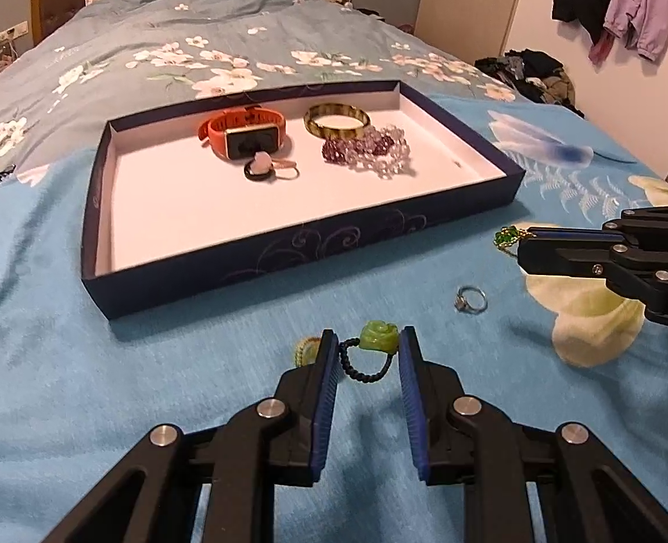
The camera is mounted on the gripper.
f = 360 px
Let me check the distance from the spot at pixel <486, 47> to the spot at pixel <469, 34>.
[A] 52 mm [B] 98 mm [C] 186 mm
[C]
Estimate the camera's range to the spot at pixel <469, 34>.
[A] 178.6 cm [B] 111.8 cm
[A]
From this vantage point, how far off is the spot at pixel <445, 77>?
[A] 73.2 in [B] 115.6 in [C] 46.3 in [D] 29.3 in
[D]
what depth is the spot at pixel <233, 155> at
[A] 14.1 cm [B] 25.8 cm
[B]
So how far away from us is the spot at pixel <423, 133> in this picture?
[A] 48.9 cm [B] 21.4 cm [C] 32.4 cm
[C]
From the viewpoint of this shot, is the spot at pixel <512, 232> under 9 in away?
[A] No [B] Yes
[B]
